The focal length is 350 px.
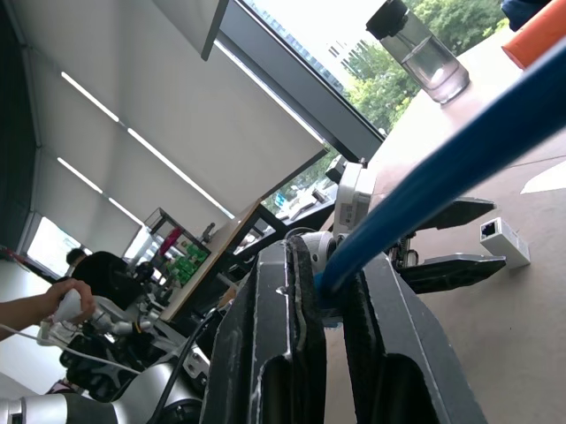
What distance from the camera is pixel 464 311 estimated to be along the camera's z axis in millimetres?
260

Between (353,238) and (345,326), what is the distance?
20 millimetres

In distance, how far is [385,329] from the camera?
6.2cm

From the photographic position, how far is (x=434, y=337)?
2.40 inches

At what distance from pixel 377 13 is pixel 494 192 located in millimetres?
371

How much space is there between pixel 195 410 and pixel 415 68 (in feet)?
1.847

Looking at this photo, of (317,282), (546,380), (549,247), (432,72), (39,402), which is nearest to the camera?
(317,282)

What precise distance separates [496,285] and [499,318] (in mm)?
28

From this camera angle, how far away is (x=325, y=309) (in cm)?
8.1

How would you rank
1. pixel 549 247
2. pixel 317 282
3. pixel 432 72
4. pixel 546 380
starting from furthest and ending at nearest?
pixel 432 72
pixel 549 247
pixel 546 380
pixel 317 282

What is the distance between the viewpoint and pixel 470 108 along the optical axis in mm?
503

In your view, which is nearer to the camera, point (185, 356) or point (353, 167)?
point (353, 167)

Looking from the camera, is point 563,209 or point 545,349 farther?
point 563,209

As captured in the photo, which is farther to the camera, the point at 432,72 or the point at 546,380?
the point at 432,72

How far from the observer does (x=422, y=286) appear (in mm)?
253

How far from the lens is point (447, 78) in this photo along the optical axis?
1.800 ft

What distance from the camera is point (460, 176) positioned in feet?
0.159

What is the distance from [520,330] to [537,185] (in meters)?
0.137

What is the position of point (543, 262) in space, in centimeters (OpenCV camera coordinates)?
(18.2, 3.5, 23.7)

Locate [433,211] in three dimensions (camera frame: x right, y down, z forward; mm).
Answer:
(25, 0, 55)

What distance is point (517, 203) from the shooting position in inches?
11.44

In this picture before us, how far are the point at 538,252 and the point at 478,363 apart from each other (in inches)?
3.60

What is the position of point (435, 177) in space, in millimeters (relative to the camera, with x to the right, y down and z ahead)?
(23, -5, 51)
